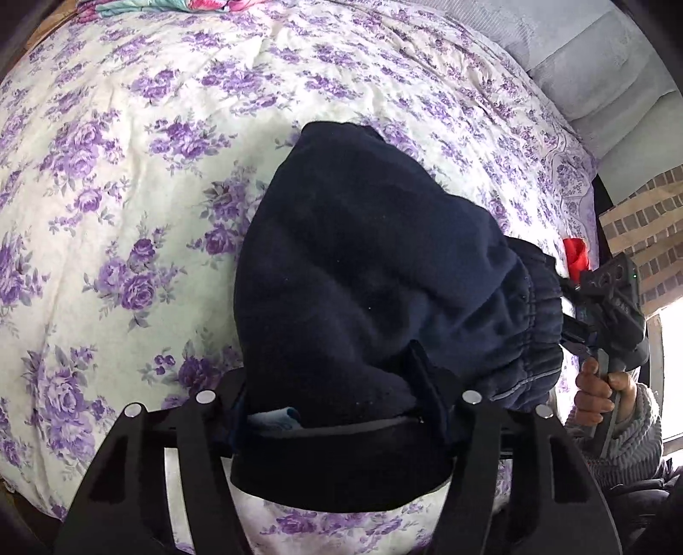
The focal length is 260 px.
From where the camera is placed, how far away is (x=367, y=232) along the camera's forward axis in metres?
0.12

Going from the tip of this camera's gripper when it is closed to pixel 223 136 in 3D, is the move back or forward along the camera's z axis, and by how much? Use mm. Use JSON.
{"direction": "forward", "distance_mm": 21}

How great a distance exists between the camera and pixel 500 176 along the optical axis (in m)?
0.32

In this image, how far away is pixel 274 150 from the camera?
165 mm

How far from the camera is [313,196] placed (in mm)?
126

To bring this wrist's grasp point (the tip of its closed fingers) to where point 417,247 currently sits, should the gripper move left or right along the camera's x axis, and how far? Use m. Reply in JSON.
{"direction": "right", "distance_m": 0.037}

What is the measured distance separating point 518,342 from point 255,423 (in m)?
0.16

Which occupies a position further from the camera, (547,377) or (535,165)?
(535,165)

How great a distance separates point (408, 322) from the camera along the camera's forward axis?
4.35 inches

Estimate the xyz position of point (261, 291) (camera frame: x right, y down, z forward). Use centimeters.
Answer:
(-3.3, 0.5, 10.9)

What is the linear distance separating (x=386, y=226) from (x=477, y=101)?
0.54 m

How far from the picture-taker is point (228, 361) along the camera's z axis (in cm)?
11.9

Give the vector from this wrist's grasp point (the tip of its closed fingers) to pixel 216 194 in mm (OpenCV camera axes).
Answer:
(-73, -87, 9)

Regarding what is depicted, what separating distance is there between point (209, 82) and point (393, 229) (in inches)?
8.06

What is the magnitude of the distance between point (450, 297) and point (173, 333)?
138 millimetres

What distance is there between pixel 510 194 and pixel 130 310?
1.459 feet

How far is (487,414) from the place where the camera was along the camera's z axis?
0.06 m

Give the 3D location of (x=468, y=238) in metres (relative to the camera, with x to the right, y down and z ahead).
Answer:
(0.069, -0.022, 0.126)

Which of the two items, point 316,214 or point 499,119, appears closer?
point 316,214

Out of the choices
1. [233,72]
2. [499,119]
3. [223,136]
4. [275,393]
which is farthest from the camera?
[499,119]

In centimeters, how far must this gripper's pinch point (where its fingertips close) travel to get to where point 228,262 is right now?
7.4

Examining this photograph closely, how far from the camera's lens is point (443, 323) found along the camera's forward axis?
0.12 metres

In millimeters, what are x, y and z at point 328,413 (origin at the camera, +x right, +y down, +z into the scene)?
(-3, 46, 82)

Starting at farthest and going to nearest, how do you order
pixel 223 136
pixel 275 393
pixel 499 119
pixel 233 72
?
1. pixel 499 119
2. pixel 233 72
3. pixel 223 136
4. pixel 275 393

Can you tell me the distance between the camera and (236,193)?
0.14 m

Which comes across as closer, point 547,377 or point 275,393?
point 275,393
